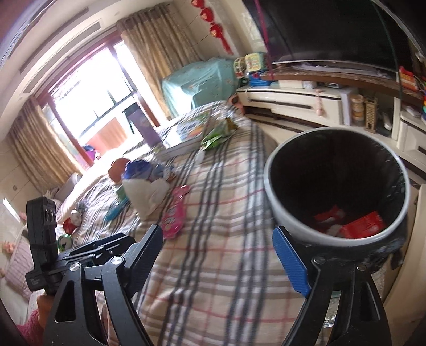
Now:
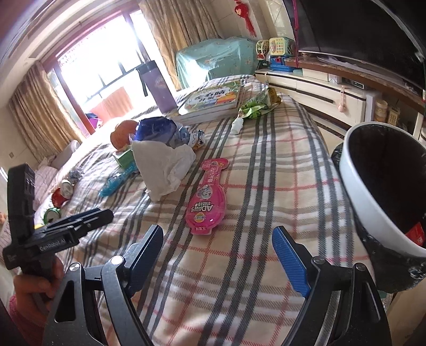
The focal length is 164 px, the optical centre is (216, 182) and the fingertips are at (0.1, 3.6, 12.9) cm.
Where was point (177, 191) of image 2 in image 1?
[155, 211]
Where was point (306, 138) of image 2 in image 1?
[247, 159]
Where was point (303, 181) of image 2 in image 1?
[239, 195]
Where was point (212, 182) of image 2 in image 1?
[178, 203]
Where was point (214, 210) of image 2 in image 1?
[177, 221]
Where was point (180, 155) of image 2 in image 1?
[155, 187]
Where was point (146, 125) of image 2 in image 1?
[131, 167]
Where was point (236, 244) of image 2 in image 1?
[189, 242]
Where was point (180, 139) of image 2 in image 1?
[157, 174]
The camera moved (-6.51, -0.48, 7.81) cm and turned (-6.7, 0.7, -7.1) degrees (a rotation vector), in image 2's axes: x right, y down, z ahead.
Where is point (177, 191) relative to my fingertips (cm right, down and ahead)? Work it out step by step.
Same point in image 1: (155, 211)
Lens distortion: too large to triangulate
Depth ≈ 20.9 cm
Right of the camera = (x - centre x) × depth / focal length = (177 - 216) × 20.9 / 164 = -5.0 cm
Down from the camera = (y - centre y) × depth / focal length = (191 - 182) × 20.9 / 164 = 1.1 cm
From the fingertips = (right, down, depth) - fingertips = (-5.0, 1.1, 20.9) - (0.1, 3.6, 12.9) = (-5.1, -2.5, 8.0) cm
Between the fingers? no
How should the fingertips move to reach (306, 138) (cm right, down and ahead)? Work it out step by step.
Same point in image 1: (247, 159)
Lens distortion: too large to triangulate
Depth ≈ 19.1 cm
Right of the camera ≈ 12.2 cm
Down from the camera ≈ -6.0 cm
From the fingertips = (right, down, depth) - fingertips = (12.2, -6.0, 19.1) - (0.1, 3.6, 12.9) = (12.1, -9.6, 6.2) cm
Between the fingers? no
